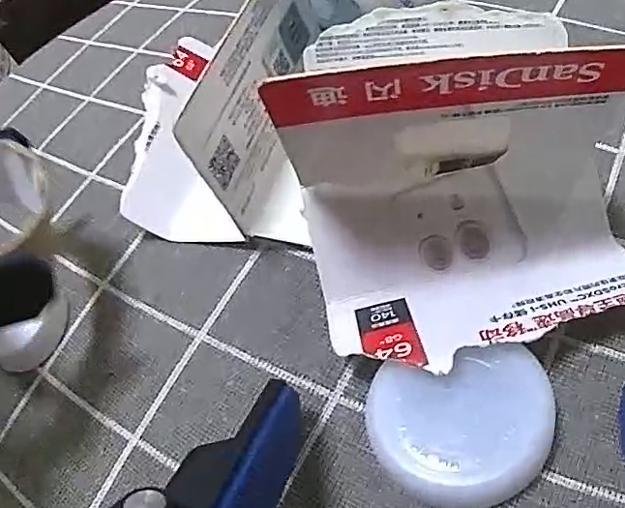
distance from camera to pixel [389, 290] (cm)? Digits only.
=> 14.1
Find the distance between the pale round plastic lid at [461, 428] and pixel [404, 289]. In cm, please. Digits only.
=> 4.0
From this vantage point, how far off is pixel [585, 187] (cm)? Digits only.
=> 13.9
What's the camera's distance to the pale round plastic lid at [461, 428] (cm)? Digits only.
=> 11.0
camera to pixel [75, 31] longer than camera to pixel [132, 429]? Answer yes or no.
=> Yes.
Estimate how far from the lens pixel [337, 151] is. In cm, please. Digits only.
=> 12.8
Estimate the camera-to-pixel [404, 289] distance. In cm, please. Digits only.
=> 14.0
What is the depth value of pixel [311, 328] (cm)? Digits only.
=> 14.7
